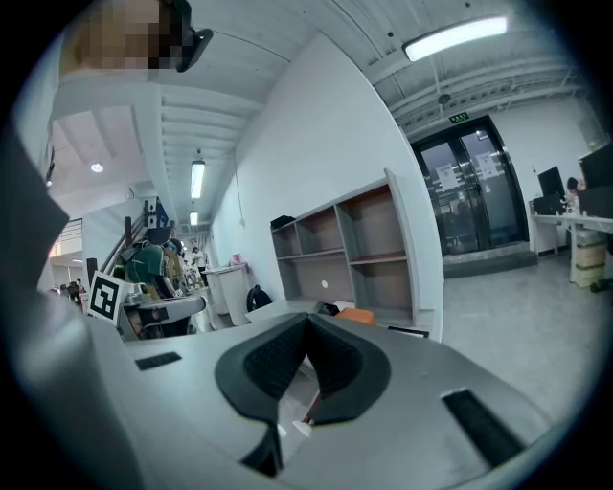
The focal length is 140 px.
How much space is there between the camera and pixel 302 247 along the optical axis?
0.87 meters

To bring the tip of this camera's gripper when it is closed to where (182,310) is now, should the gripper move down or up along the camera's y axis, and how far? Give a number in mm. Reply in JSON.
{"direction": "down", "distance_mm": 58}

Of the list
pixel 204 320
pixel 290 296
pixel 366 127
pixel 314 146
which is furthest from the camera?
pixel 204 320

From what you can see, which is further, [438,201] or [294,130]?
[438,201]

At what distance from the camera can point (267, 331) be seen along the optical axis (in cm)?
7.4

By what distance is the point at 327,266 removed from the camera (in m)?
0.91

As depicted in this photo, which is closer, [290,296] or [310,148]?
[310,148]

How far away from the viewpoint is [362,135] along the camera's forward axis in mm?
602

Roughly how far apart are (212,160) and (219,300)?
237.5 centimetres

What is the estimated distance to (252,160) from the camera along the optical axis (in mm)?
1498

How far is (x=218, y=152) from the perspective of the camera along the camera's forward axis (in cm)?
193.8

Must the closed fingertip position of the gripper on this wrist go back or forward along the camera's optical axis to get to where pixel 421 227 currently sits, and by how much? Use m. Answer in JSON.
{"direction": "forward", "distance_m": 0.390}

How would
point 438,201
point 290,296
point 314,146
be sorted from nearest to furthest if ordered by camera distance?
point 314,146 < point 290,296 < point 438,201

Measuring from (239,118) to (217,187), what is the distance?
1.94 meters

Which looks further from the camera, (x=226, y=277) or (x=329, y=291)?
(x=226, y=277)

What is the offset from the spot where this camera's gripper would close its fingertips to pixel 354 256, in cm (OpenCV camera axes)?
(23.3, 2.2, 56.3)

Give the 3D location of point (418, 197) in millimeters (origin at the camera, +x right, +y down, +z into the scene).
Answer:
(451, -175, 491)

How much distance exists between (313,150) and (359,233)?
60.2 cm

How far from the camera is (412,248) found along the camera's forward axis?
48.6 cm

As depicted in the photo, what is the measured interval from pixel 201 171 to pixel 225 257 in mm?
1907

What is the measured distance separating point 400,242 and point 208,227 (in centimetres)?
536.4

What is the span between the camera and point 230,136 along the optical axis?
169.8 centimetres

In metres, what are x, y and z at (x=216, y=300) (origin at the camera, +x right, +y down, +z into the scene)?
(-1.440, 0.947, 1.958)

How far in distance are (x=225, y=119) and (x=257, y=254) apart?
1821mm

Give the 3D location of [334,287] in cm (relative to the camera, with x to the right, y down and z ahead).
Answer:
(17.1, 30.2, 88.3)

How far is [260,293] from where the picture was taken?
1422 millimetres

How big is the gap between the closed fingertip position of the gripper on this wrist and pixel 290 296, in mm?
1070
